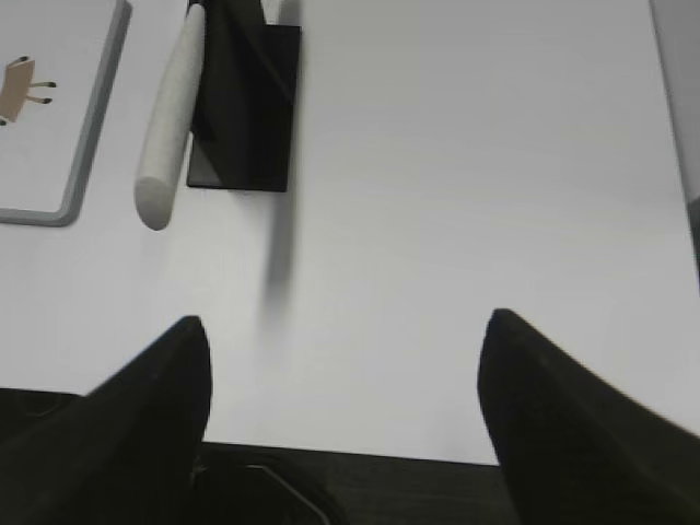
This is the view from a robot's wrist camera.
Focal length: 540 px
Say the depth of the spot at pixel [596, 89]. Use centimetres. 44.0
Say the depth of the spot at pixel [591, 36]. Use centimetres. 45.6
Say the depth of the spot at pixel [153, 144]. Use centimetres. 26.6
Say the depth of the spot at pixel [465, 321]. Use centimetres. 38.4
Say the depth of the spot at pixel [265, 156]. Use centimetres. 42.3
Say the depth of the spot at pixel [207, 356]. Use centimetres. 11.8
